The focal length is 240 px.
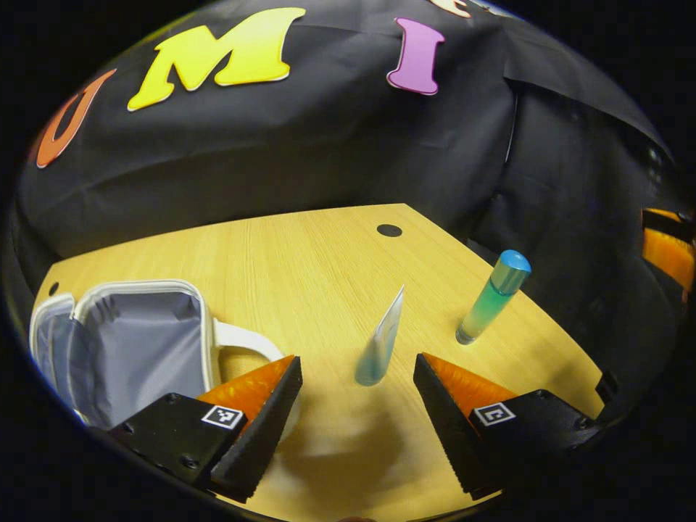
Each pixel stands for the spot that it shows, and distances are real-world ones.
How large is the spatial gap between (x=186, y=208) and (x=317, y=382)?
450 millimetres

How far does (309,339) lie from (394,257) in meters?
0.219

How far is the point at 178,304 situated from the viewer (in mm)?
203

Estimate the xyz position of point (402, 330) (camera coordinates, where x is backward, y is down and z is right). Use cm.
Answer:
(-25.6, 9.3, 6.3)

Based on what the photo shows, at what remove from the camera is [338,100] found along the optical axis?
363 mm

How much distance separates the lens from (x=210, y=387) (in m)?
0.130

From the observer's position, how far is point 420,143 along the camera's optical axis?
0.501m

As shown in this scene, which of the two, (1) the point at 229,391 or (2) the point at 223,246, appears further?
(2) the point at 223,246

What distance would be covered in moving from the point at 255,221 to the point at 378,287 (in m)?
0.308

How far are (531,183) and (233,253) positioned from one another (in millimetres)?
841

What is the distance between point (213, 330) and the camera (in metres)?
0.192

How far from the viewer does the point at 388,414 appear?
6.62 inches

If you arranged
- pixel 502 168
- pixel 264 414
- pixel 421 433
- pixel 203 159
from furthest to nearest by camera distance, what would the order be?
pixel 502 168, pixel 203 159, pixel 421 433, pixel 264 414

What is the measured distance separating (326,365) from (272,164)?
0.415 m

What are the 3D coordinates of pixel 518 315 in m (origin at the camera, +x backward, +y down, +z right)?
(-0.281, 0.095, 0.263)

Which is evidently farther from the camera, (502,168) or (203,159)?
(502,168)

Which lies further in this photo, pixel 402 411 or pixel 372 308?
pixel 372 308

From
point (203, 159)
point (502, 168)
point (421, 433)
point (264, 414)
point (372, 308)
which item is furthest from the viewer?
point (502, 168)

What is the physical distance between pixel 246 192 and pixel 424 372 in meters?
0.471

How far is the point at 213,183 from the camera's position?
0.386 meters

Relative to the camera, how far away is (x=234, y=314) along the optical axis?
0.252m

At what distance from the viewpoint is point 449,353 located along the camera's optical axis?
0.753ft

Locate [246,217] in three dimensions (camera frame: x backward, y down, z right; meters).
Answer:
(-0.473, -0.111, -0.225)
